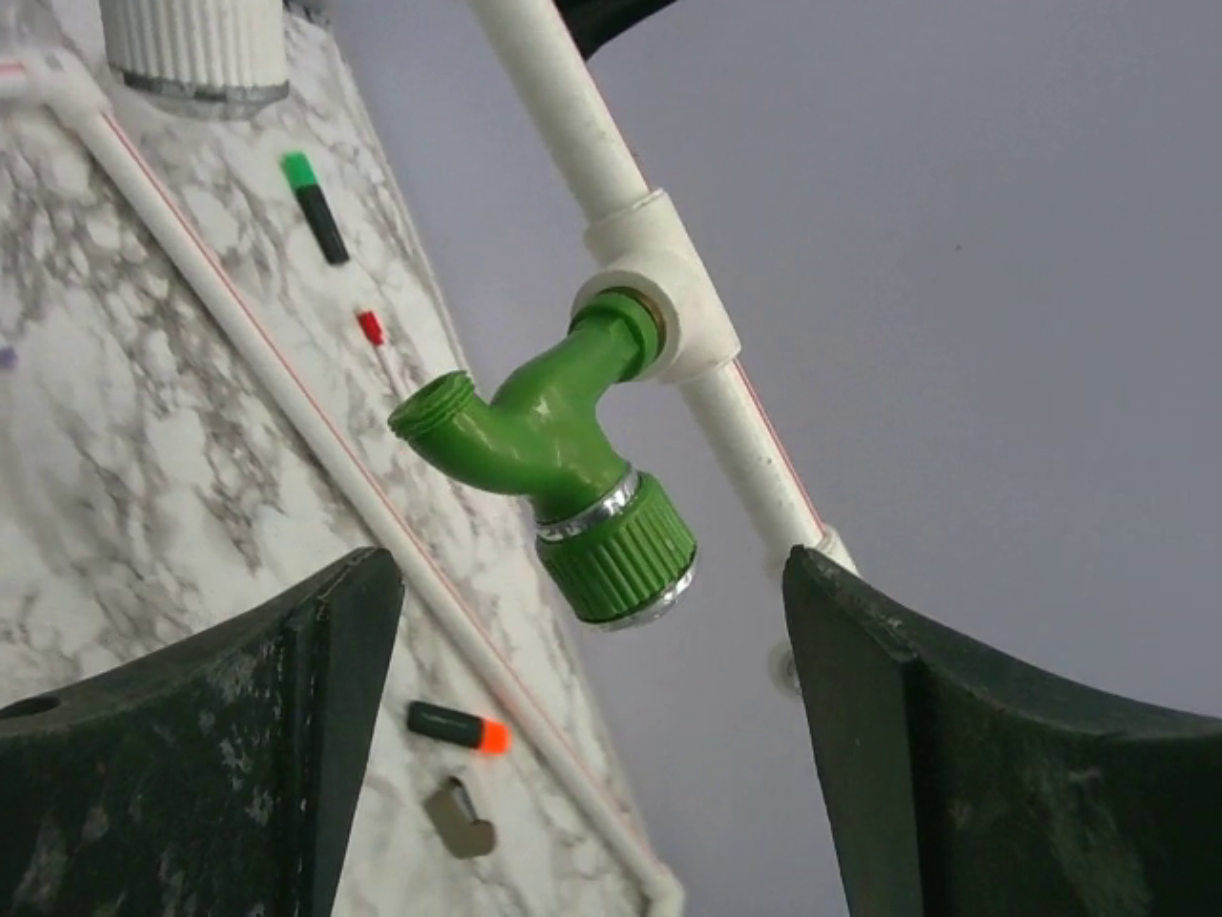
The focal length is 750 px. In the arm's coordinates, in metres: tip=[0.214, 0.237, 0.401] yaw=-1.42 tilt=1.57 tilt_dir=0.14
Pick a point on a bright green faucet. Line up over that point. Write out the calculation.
Bright green faucet: pixel (617, 549)
Where the gripper would land: left of the image
Gap right in the image ≈ 0.024 m
Gap up in the image ≈ 0.020 m
Image right, in the arm's axes = (cos(yaw), sin(yaw)) = (cos(-1.42), sin(-1.42)) = (0.150, -0.989)
Image up, in the arm's axes = (-sin(yaw), cos(yaw)) = (0.989, 0.150)
Move = gap right × image right + gap up × image up = 0.024 × (0.150, -0.989) + 0.020 × (0.989, 0.150) = (0.023, -0.021) m
Target = tip + move = (0.214, 0.237) + (0.023, -0.021) = (0.237, 0.216) m
Length of the move = √(0.023² + (-0.021)²) = 0.031 m
Lined up before the move (within 0.02 m)? 0.031 ≥ 0.02, so no
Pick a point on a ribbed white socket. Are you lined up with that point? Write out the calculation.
Ribbed white socket: pixel (205, 58)
Where the gripper would land: left of the image
Gap right in the image ≈ -0.096 m (measured in the arm's xy plane; from this camera angle, the point appears right of the landing spot)
Gap up in the image ≈ 0.091 m
Image right, in the arm's axes = (cos(yaw), sin(yaw)) = (cos(-1.42), sin(-1.42)) = (0.150, -0.989)
Image up, in the arm's axes = (-sin(yaw), cos(yaw)) = (0.989, 0.150)
Move = gap right × image right + gap up × image up = -0.096 × (0.150, -0.989) + 0.091 × (0.989, 0.150) = (0.076, 0.109) m
Target = tip + move = (0.214, 0.237) + (0.076, 0.109) = (0.290, 0.346) m
Length of the move = √(0.076² + 0.109²) = 0.133 m
Lined up (within 0.02 m)? 0.133 ≥ 0.02, so no
